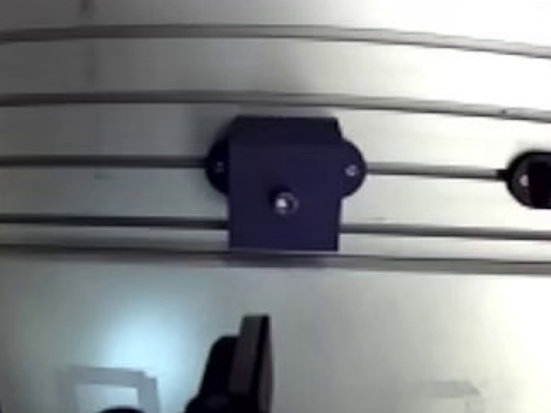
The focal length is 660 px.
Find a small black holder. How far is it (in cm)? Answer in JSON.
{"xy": [283, 163], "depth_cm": 41.6}
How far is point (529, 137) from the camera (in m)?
0.484
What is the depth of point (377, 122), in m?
0.477
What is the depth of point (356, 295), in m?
0.527
